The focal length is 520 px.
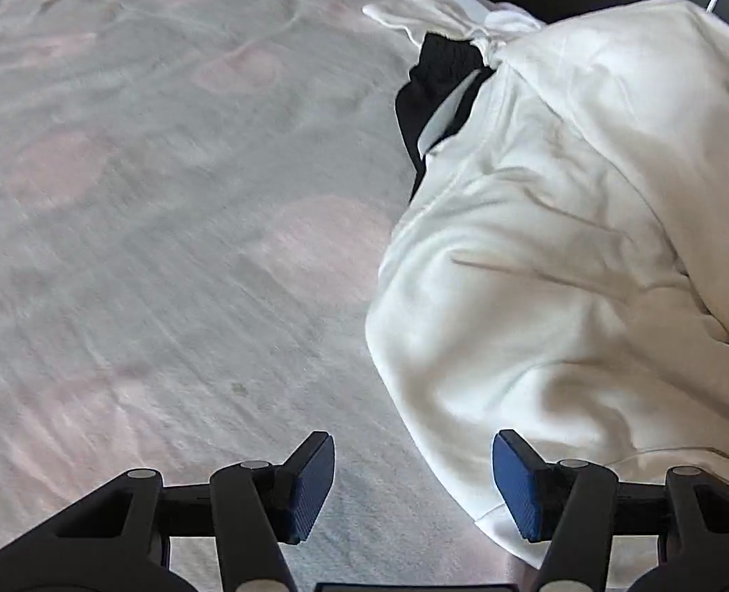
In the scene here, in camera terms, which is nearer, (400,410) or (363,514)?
(363,514)

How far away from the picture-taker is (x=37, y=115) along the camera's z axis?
1.027ft

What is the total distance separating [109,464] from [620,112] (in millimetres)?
275

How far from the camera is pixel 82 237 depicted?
0.825 feet

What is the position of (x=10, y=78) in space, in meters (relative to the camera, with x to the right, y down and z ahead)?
(-0.312, -0.191, 0.343)

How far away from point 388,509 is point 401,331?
73 millimetres

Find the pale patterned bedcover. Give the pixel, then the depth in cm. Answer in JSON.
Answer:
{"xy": [102, 204], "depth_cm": 26.7}

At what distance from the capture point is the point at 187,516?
90 mm

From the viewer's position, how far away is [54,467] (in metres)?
0.178

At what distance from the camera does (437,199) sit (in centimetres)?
23.7

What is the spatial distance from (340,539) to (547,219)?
15.4cm

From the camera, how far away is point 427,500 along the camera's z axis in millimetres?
189

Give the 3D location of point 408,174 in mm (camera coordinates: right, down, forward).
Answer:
(26, -74, 308)

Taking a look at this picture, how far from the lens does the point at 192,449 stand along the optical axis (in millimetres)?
193

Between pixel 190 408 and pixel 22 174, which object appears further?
pixel 22 174

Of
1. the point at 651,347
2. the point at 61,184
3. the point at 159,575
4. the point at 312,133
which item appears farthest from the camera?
the point at 312,133

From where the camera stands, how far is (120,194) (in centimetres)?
27.3

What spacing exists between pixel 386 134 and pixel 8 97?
1.025 feet
